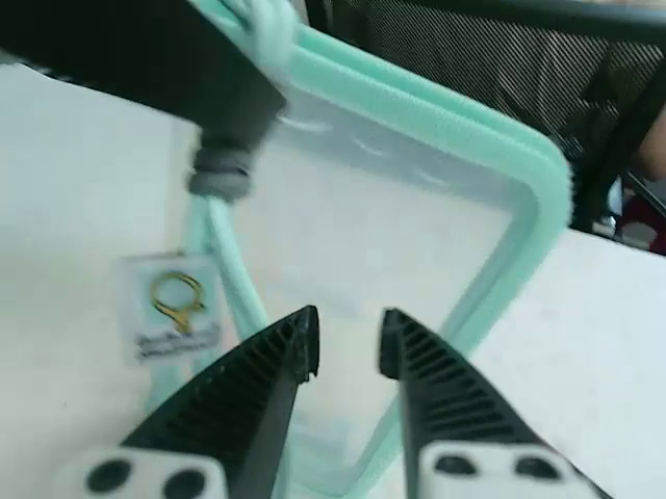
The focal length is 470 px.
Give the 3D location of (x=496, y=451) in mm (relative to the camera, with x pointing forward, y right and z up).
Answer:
(77, 25, -33)

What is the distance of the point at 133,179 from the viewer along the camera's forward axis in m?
0.45

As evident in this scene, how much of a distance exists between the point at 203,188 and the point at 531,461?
0.09m

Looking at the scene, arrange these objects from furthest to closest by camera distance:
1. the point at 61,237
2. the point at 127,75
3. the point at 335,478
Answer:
the point at 61,237 > the point at 335,478 > the point at 127,75

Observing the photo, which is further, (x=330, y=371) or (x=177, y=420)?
(x=330, y=371)

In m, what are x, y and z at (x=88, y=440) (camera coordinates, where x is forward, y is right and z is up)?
(0.263, -0.142, -0.106)

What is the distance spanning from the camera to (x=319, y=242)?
404 mm

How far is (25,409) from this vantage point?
274mm

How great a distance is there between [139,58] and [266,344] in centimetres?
6.9

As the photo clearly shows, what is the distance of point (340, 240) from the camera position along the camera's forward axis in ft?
1.34

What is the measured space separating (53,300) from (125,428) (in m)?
0.12

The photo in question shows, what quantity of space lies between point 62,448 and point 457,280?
0.29 m

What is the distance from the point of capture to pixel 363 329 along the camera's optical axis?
34.1cm

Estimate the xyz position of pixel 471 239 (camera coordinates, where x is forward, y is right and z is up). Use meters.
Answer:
(0.430, 0.118, 0.009)

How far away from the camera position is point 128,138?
19.87 inches

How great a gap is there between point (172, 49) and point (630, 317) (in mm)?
403

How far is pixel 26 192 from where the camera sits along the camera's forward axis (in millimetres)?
421

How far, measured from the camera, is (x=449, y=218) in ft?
1.48

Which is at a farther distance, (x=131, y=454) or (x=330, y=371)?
(x=330, y=371)

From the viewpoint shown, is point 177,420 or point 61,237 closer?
point 177,420

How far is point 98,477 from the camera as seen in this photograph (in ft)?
0.24

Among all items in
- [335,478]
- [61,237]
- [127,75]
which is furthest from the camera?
[61,237]

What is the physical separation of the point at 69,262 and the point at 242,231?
0.440 ft
